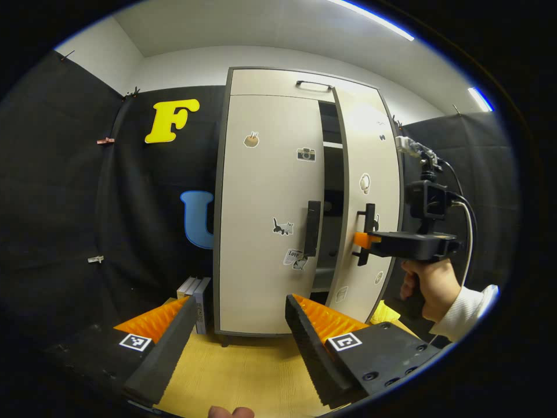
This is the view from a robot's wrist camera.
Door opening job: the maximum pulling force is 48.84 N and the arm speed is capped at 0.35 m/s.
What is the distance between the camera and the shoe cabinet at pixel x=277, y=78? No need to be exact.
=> 46cm
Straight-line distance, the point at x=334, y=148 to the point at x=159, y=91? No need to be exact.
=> 109cm
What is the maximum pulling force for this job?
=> The maximum pulling force is 48.84 N.
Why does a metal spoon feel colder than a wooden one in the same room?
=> Metal conducts heat away from your hand faster than wood does.
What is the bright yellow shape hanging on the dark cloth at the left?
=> A letter F
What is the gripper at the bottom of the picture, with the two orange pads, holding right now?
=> Nothing, it's open and empty
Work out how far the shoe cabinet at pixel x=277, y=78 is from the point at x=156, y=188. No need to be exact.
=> 79cm
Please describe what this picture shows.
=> A fisheye view shows a pale cabinet with stickers and a partly open door, dark cloth on the walls around it, an open gripper with orange pads in front, and a hand at the right using another gripper device by the door handle.
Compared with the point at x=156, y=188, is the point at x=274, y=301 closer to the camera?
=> yep
